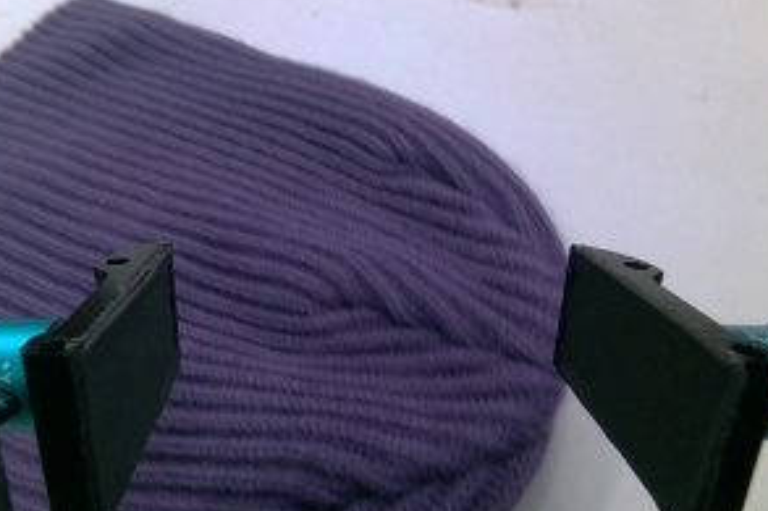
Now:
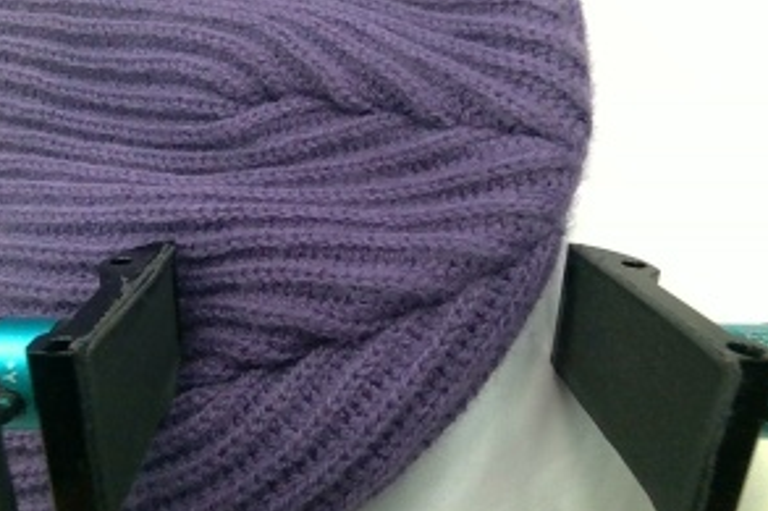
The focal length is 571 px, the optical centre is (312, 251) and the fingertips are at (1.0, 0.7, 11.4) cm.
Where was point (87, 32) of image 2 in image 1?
[224, 240]
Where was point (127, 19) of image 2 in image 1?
[253, 235]
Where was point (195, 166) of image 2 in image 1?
[285, 346]
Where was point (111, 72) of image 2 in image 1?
[236, 270]
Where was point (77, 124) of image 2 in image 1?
[204, 301]
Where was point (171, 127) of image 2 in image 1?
[273, 315]
